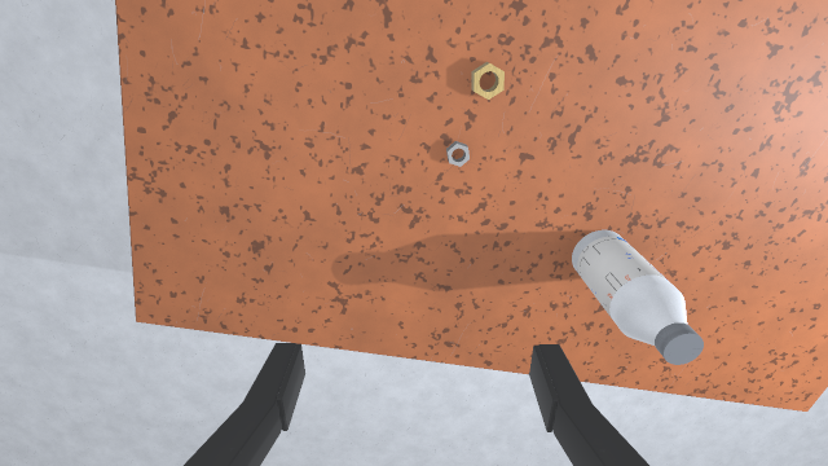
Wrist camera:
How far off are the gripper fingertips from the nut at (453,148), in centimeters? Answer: 29 cm
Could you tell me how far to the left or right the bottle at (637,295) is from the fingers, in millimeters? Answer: Right 180 mm
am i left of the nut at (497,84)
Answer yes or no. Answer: Yes
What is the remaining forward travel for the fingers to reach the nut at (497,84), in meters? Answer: 0.29 m
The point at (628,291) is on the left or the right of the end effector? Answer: Right
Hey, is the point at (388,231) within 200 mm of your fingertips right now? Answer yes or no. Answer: No
